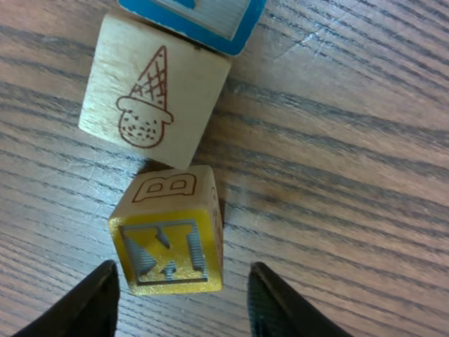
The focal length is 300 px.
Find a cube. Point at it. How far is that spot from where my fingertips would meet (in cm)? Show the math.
Where the fingertips would meet: at (181, 278), depth ≈ 9.5 cm
Cube: at (166, 227), depth ≈ 8.5 cm
Ahead = object depth − fingertip depth = 8.5 − 9.5 = -1.0 cm
Right of the fingertips ≈ -0.4 cm
Down from the fingertips ≈ -1.8 cm
Total distance = √(ahead² + right² + down²) = √((-1.0)² + (-0.4)² + (-1.8)²) = 2.1 cm
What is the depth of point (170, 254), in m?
0.088
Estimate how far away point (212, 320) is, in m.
0.139
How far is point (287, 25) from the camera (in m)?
0.088
